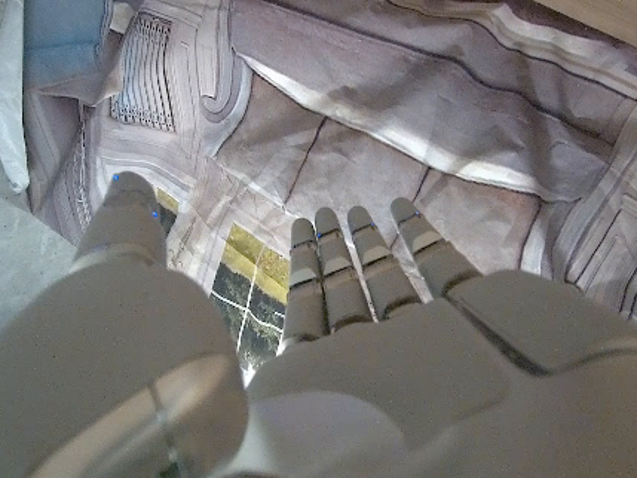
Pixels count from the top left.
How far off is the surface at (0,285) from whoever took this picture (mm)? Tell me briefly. Approximately 1041 mm.
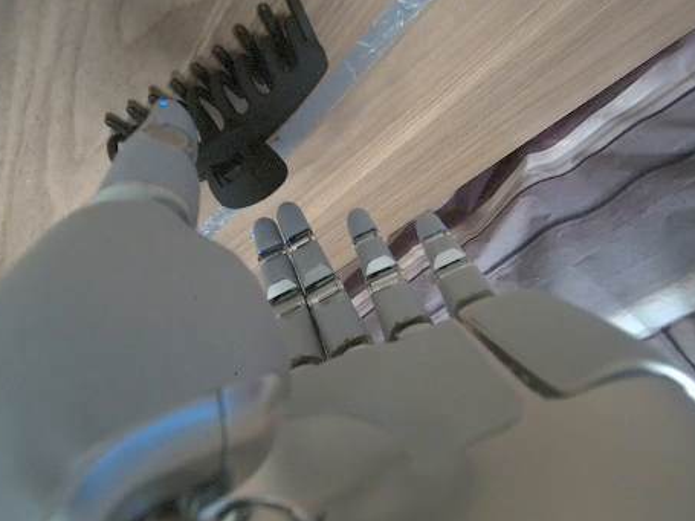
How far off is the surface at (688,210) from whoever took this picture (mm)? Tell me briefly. Approximately 316 mm.
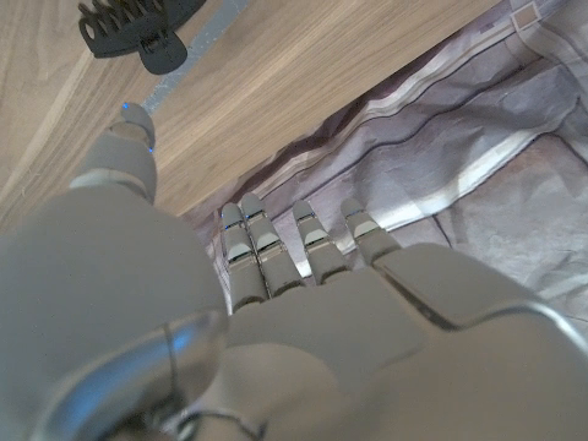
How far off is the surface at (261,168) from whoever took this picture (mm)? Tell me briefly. Approximately 563 mm.
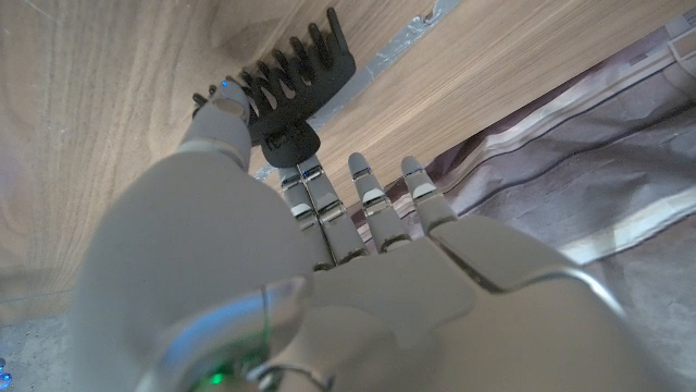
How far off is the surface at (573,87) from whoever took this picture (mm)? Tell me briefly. Approximately 325 mm.
